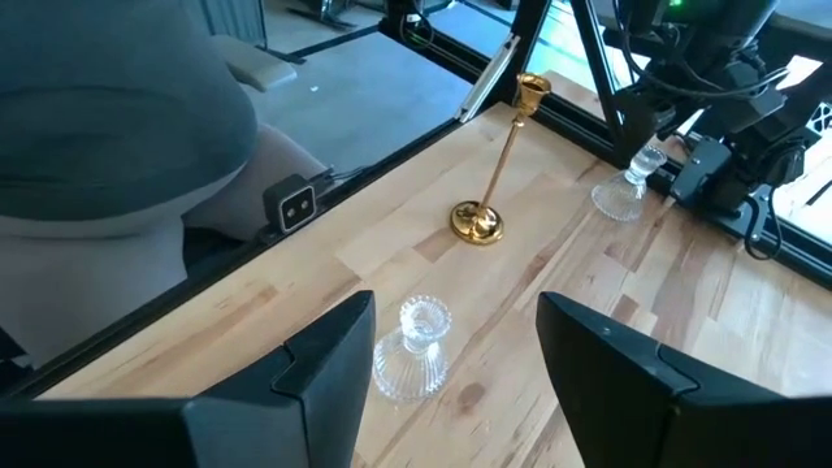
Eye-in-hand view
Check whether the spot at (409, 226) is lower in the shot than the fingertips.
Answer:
no
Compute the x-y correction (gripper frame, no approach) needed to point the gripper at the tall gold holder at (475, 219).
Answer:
right by 2.0 inches, then down by 4.1 inches
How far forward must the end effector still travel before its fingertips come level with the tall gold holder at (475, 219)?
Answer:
15.1 inches
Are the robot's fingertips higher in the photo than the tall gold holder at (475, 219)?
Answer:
no
